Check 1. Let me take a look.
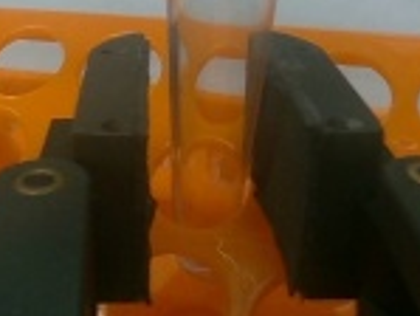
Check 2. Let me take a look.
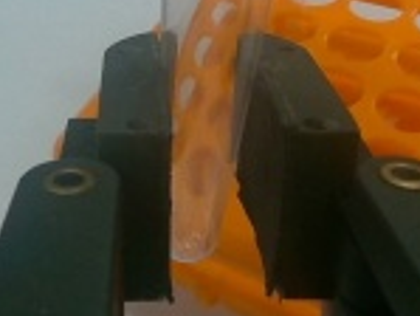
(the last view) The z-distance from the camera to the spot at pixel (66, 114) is 253 mm.
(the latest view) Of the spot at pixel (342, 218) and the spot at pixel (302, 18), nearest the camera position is the spot at pixel (342, 218).
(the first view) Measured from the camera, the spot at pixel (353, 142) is 75 mm away.
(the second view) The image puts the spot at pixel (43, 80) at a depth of 267 mm.
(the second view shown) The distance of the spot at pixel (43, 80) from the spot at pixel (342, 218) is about 211 mm.
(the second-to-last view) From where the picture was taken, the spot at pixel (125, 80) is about 85 mm away.
